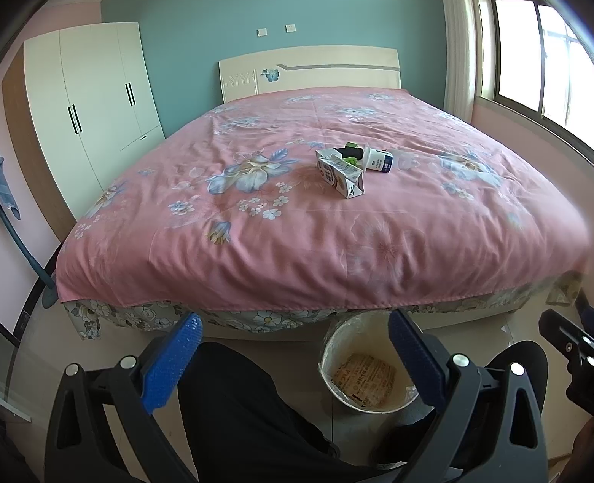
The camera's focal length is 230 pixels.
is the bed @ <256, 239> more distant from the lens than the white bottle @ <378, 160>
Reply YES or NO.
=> NO.
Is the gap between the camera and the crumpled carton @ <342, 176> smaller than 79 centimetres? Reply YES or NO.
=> YES.
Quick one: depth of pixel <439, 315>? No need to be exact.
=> 64 centimetres.
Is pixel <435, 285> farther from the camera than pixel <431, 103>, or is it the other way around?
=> Pixel <431, 103>.
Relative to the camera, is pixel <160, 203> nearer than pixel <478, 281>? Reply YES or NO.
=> NO.
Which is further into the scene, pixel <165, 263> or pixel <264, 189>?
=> Pixel <264, 189>.
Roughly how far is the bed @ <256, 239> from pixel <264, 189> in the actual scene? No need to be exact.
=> 14 centimetres.
